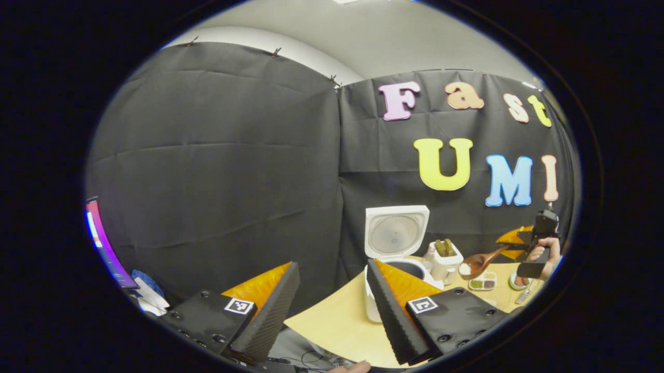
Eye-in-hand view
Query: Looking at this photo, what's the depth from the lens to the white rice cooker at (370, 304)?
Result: 38.4 cm
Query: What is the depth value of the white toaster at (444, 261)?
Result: 53.5 cm
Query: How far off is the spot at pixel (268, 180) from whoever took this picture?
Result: 77.7 cm
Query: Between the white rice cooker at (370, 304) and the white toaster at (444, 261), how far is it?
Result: 40.2 cm
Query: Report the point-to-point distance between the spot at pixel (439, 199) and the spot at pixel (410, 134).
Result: 49.2 cm
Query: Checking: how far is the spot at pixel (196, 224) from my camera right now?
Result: 48.4 cm
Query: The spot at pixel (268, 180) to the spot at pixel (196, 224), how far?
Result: 42.8 cm
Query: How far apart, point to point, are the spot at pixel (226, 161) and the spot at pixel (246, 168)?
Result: 10.3 cm
